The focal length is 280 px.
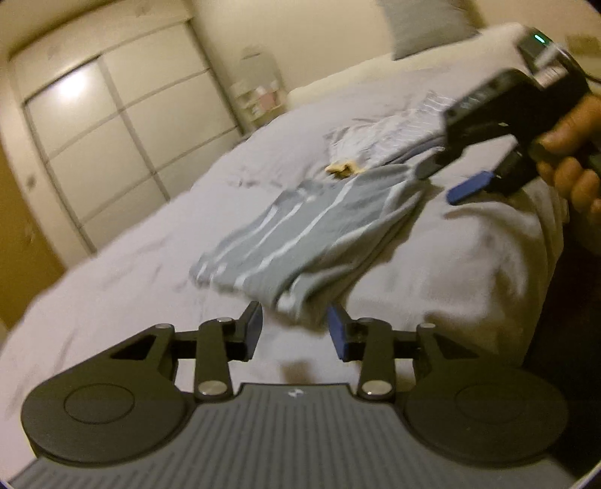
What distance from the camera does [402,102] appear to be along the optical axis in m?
0.677

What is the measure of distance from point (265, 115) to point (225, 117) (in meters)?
0.442

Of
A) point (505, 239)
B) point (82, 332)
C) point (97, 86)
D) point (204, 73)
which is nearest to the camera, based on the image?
point (505, 239)

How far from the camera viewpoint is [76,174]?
1563 mm

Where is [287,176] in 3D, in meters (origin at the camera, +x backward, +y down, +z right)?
(-0.613, -0.145, -0.020)

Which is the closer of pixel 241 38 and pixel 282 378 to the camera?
pixel 282 378

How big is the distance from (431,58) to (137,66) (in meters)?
2.140

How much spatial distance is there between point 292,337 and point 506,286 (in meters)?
0.169

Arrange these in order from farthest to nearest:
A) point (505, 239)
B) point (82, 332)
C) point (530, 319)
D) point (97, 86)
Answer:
point (97, 86), point (82, 332), point (505, 239), point (530, 319)

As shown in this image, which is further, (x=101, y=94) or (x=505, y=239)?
(x=101, y=94)

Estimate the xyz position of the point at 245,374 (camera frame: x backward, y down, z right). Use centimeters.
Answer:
(-17.7, 9.2, -3.5)

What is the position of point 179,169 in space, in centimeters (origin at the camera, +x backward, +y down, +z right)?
(-205.1, -58.0, -93.2)

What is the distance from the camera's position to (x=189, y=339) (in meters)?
0.091

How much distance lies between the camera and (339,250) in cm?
22.7

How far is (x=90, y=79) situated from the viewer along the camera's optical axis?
1.470 metres

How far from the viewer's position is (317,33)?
1.297m

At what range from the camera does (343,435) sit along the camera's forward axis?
0.147 feet

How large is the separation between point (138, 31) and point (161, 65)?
0.454 metres

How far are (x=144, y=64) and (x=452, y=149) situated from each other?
8.119ft

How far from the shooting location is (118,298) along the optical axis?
47.8cm

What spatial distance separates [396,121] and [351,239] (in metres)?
0.417

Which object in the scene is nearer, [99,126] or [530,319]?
[530,319]

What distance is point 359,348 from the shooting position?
96 mm
